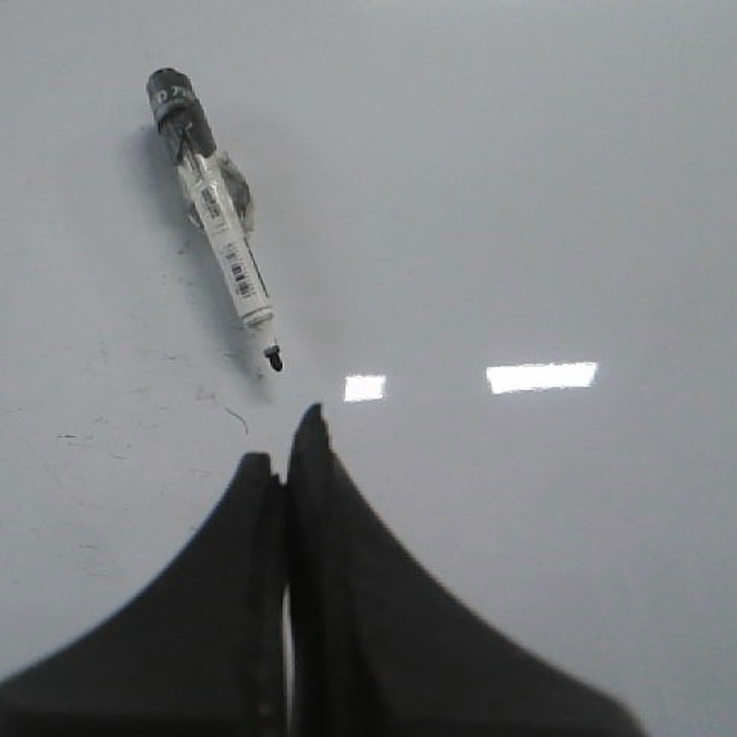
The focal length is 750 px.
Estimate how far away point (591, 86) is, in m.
0.35
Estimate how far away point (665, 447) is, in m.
0.33
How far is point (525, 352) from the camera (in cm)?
33.3
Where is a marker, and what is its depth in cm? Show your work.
Pixel: (215, 188)
Opposite edges: (169, 68), (281, 368)
Size in pixels = sqrt((281 - 169)^2 + (368 - 68)^2) = 320 px
Real size ≈ 13.9 cm
Depth = focal length * real size / size in pixels = 750 * 13.9 / 320 = 32.6 cm
